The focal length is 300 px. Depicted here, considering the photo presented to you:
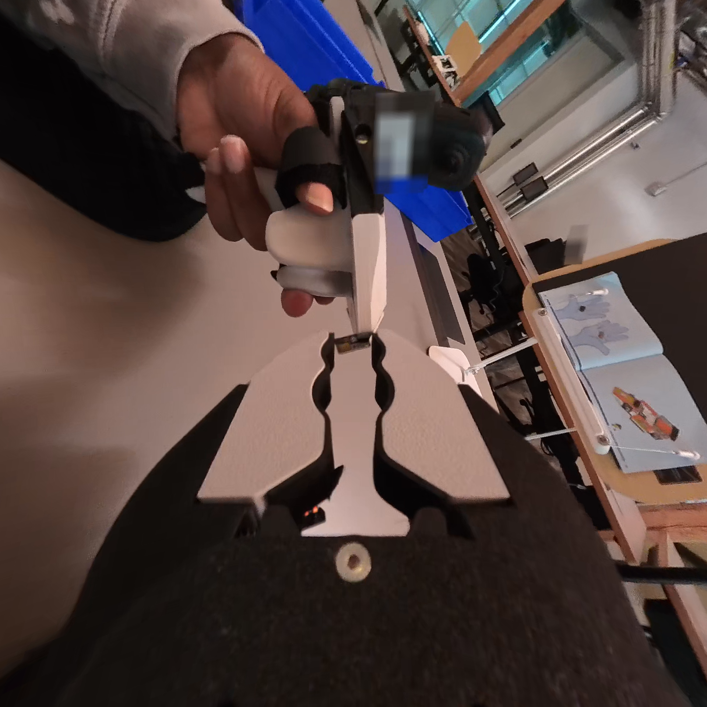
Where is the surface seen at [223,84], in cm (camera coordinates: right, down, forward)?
(-7.0, -14.5, 16.0)

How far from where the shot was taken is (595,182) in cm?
403.0

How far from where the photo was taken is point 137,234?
0.736ft

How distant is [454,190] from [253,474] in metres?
0.229

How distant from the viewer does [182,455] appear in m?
0.072

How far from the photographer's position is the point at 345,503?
0.269 meters

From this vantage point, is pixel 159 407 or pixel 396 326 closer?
pixel 159 407

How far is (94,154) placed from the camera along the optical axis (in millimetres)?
210

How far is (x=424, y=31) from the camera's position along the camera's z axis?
3.012m

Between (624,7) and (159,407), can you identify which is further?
(624,7)

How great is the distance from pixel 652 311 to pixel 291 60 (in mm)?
619

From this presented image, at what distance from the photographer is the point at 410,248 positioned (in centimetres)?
65.2

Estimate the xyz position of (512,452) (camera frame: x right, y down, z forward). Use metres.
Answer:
(0.039, 0.024, 0.073)

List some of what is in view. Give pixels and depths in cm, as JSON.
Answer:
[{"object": "instruction booklet", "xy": [627, 386], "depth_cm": 38.9}]

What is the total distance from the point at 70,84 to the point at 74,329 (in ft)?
0.609

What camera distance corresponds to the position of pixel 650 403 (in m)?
0.376

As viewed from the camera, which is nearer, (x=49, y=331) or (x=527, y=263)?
(x=49, y=331)

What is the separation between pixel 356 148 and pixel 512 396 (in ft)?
11.524
